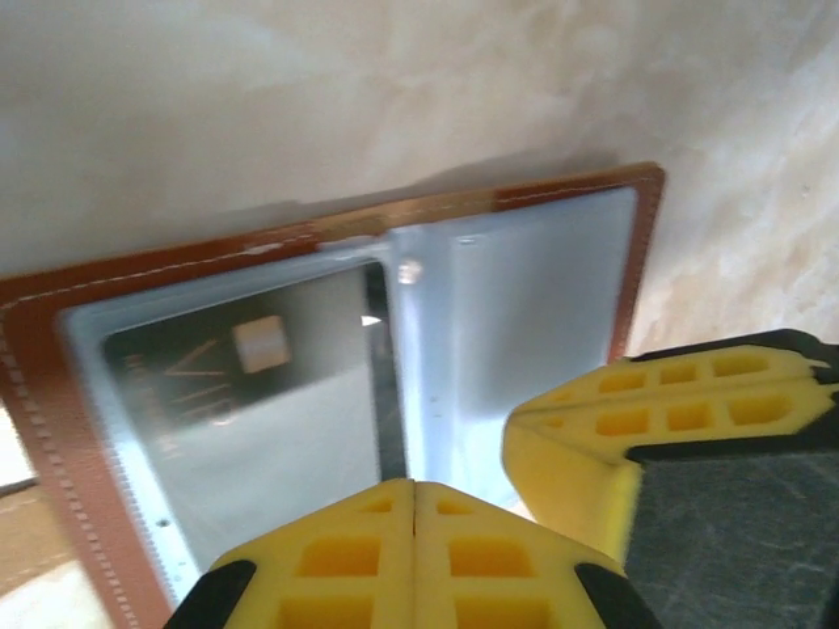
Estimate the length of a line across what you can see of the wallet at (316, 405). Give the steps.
Physical size ≈ 15.8 cm
Endpoints: (32, 462), (624, 345)
Size in pixels = sqrt((624 - 32)^2 + (462 - 345)^2) = 603 px
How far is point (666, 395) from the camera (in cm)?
10.8
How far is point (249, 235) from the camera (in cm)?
9.6
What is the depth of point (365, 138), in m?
0.102
